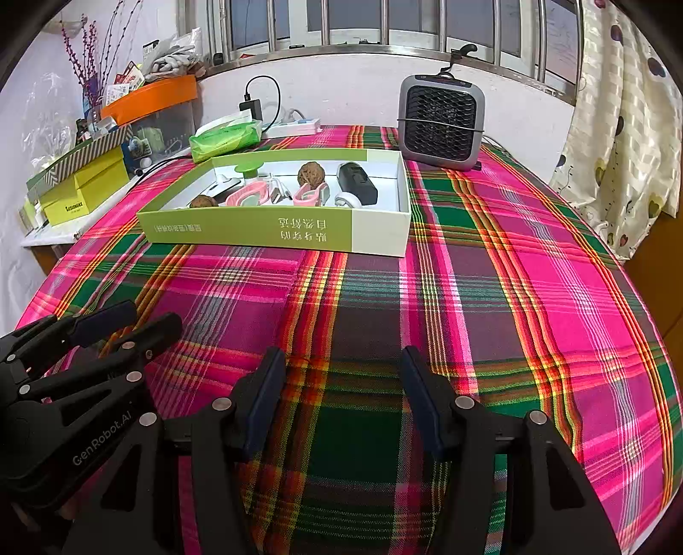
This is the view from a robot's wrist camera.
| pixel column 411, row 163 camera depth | 32.8 centimeters |
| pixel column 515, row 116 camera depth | 44.6 centimeters |
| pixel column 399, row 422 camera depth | 10.2 centimeters |
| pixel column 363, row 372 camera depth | 12.1 centimeters |
